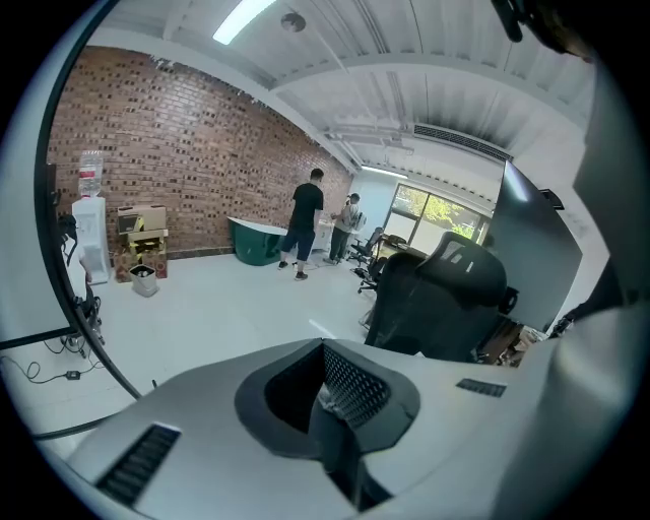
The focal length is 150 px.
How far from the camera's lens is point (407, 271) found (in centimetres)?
44.4

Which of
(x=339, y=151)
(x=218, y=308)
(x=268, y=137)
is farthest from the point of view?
(x=339, y=151)

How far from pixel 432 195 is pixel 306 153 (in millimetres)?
3312

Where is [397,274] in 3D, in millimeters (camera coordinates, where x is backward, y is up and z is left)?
(-456, -59, -227)

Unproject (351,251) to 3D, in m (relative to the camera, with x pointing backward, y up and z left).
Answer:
(-4.084, 0.130, -0.707)

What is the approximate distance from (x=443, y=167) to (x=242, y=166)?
12.122 ft

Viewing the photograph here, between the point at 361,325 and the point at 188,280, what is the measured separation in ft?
7.046

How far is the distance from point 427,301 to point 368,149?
381.9 centimetres

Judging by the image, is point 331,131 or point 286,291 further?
point 331,131

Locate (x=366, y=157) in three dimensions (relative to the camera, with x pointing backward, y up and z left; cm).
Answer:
(-360.1, 261.6, -107.5)

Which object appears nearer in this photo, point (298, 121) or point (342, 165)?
point (298, 121)

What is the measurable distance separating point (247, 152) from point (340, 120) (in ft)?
5.834

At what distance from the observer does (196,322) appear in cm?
105.1

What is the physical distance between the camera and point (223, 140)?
154.4 cm

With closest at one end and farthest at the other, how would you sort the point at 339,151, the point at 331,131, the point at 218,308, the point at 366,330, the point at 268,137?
the point at 218,308 → the point at 366,330 → the point at 268,137 → the point at 331,131 → the point at 339,151

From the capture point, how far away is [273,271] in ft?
7.686

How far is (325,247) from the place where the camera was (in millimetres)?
3867

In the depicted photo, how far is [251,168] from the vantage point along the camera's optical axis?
206.9cm

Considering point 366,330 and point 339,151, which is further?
point 339,151

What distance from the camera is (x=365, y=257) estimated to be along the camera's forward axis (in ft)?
12.541

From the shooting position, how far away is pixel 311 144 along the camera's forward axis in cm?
274.3

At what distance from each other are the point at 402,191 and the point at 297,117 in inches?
125.05

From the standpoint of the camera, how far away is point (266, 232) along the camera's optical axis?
7.287 ft
